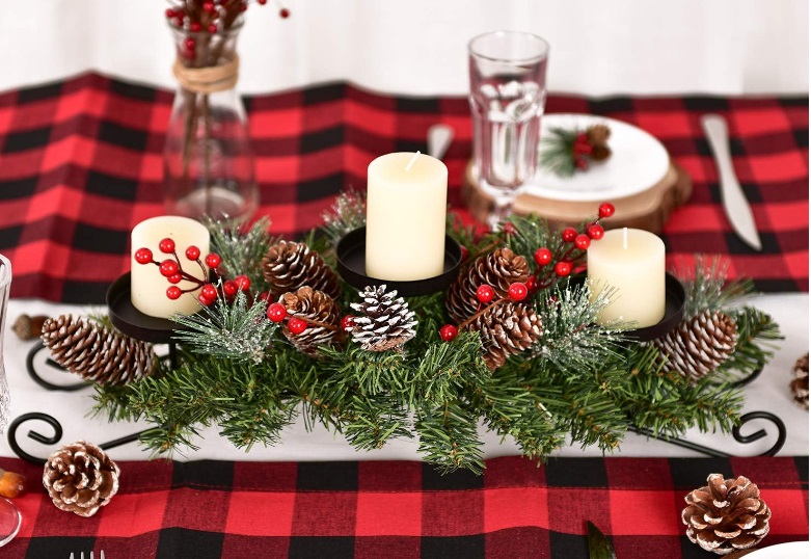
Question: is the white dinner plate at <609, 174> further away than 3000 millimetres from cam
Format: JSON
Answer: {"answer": false}

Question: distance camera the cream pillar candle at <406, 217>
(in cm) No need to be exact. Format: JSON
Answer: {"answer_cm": 132}

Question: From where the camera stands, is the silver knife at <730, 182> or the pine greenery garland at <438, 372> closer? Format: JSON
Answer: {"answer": "pine greenery garland"}

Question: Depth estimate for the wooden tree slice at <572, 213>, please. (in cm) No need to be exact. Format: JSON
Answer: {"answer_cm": 172}

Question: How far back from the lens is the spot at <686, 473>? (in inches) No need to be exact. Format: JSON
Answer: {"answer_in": 56}

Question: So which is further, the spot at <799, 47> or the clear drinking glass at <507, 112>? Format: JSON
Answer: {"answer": "spot at <799, 47>"}

